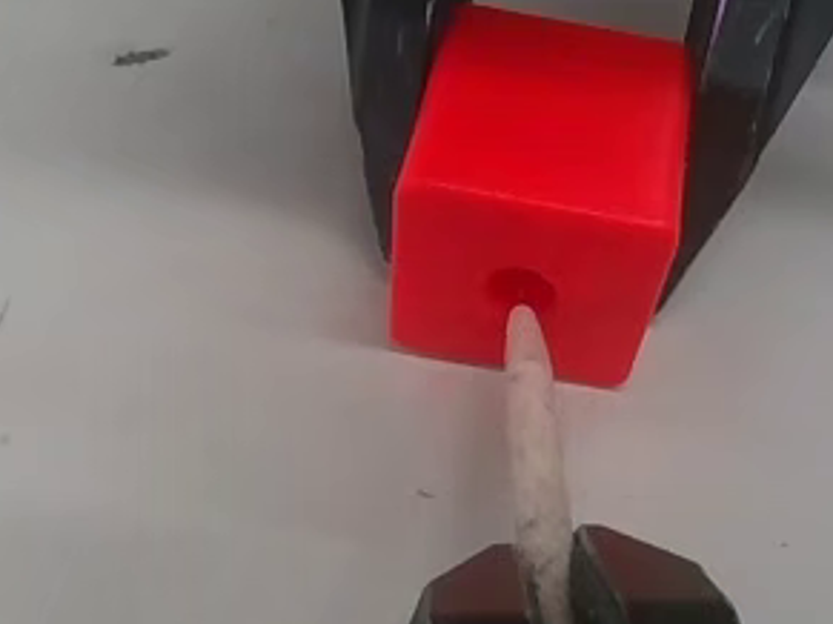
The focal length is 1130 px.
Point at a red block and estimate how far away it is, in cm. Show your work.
Pixel: (542, 184)
Edges: (402, 170), (678, 222)
Span in pixels = sqrt((678 - 402)**2 + (222 - 170)**2) = 281 px
True span ~ 2.8 cm
Distance from the camera = focal length * true span / span in pixels = 1130 * 2.8 / 281 = 11.3 cm
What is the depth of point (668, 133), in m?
0.12
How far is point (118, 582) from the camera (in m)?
0.12
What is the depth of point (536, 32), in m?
0.13
